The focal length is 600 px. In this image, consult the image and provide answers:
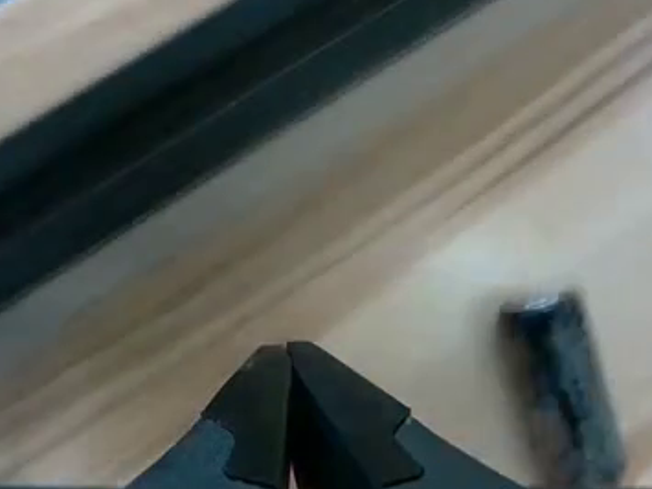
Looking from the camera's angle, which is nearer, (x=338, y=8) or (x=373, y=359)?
(x=338, y=8)

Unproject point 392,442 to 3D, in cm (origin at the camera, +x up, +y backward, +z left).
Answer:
(-2.2, -6.9, -0.7)

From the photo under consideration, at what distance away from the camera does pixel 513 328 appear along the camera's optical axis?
0.391 ft

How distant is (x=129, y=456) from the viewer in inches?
3.98

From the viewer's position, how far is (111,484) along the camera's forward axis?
100 millimetres

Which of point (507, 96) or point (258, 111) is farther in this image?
point (507, 96)

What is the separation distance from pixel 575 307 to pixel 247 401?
7.4 cm

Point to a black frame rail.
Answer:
(107, 170)

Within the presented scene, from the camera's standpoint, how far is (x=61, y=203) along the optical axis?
85 millimetres

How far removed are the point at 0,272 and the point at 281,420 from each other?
5.1 cm

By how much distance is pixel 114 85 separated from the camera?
0.276 ft

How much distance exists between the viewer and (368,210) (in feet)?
0.370

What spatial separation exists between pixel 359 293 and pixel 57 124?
2.36 inches

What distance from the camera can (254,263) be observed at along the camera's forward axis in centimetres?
10.7

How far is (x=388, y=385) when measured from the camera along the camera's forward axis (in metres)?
0.113

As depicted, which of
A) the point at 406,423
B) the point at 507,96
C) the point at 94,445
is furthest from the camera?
the point at 507,96

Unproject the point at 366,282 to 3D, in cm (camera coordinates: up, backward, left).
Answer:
(-0.7, -11.2, -0.7)

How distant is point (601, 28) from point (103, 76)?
0.096m
